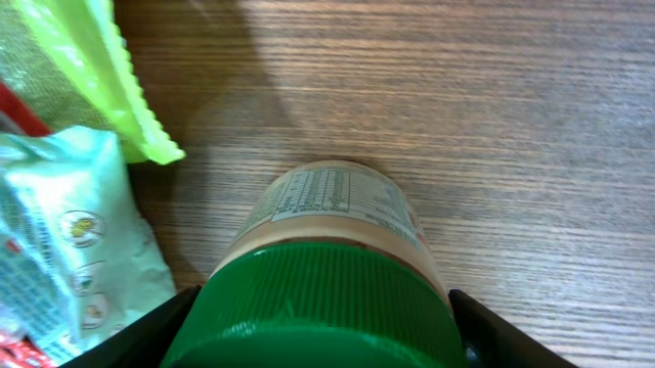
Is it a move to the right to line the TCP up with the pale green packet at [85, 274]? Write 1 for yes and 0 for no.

0

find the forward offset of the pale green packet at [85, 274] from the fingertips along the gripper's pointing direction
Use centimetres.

1.5

